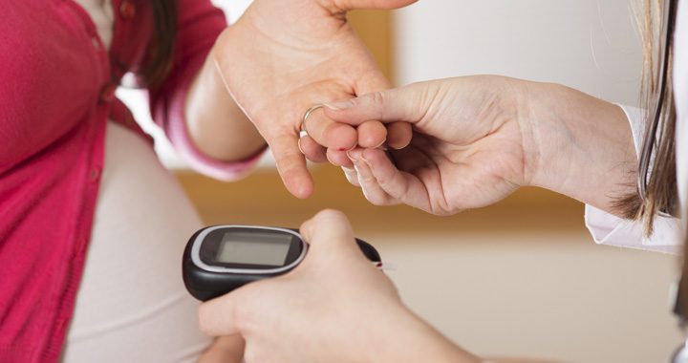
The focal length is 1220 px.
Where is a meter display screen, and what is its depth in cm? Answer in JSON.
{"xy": [253, 247], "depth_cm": 64.1}
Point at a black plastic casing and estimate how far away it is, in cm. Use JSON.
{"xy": [233, 280], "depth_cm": 62.0}
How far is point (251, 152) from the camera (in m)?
0.946
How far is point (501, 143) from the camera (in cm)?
72.9
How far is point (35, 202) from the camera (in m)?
0.773
